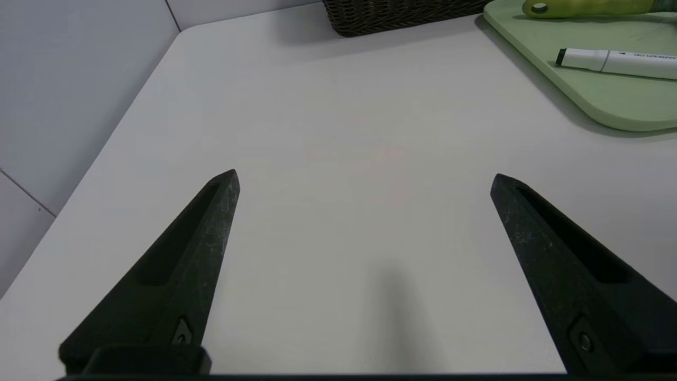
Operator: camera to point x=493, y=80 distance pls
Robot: 31.7 centimetres
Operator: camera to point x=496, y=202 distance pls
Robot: 11.7 centimetres
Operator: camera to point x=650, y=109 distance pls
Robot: 25.2 centimetres
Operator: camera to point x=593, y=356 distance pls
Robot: 7.3 centimetres
